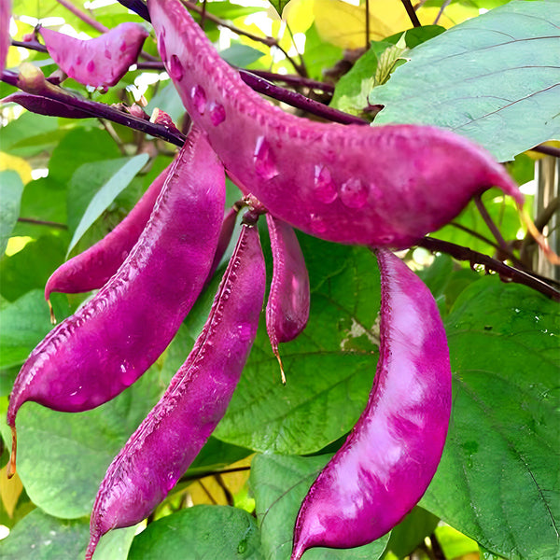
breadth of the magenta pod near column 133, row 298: 2.0 centimetres
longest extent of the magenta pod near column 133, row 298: 9.3 centimetres
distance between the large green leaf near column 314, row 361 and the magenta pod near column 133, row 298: 10.4 centimetres
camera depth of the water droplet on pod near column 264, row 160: 19.4 centimetres
